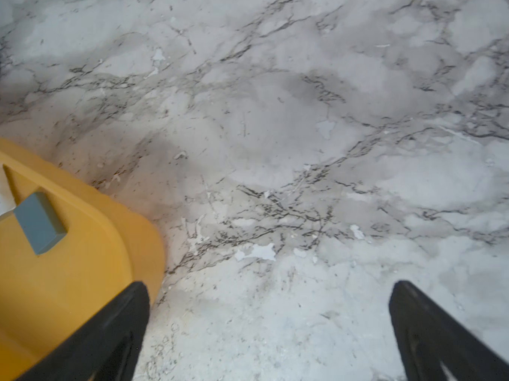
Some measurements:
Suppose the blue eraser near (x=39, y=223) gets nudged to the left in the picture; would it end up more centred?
No.

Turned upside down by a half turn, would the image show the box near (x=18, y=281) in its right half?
Yes.

